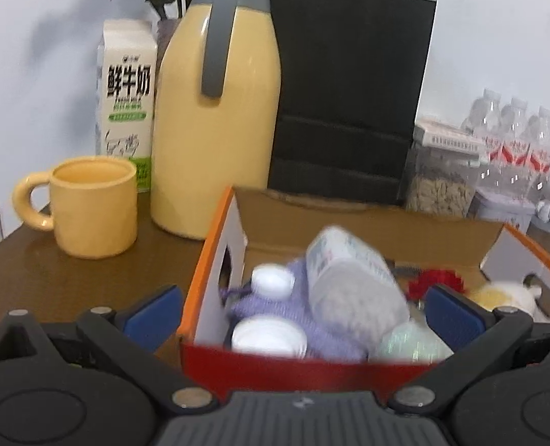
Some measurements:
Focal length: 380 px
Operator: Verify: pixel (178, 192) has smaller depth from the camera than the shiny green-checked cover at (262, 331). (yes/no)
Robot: not in view
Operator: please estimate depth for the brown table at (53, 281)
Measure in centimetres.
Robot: 30.3 centimeters
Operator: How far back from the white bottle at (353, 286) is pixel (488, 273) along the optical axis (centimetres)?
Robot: 16.1 centimeters
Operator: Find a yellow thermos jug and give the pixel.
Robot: (218, 119)
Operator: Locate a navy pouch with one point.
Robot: not in view
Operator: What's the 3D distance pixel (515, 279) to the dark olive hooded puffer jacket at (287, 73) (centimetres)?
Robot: not in this picture
